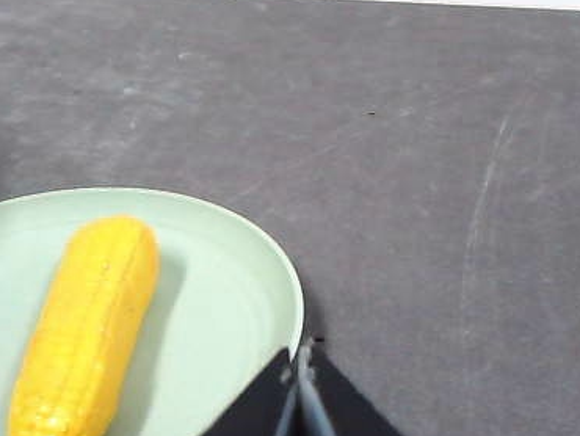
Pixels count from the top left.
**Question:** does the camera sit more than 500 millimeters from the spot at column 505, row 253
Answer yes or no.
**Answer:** No.

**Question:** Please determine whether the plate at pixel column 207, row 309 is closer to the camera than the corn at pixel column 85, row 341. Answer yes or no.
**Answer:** No.

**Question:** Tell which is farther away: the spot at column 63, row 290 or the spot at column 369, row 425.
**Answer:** The spot at column 63, row 290.

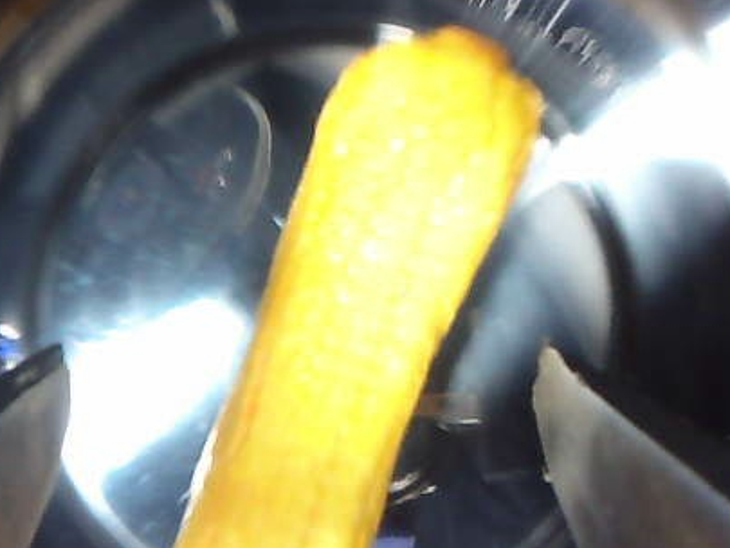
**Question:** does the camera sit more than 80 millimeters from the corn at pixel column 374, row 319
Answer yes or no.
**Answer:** Yes.

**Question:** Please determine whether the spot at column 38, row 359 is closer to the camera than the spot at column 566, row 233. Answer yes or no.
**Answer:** Yes.

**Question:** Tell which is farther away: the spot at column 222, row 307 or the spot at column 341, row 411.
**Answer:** The spot at column 222, row 307.

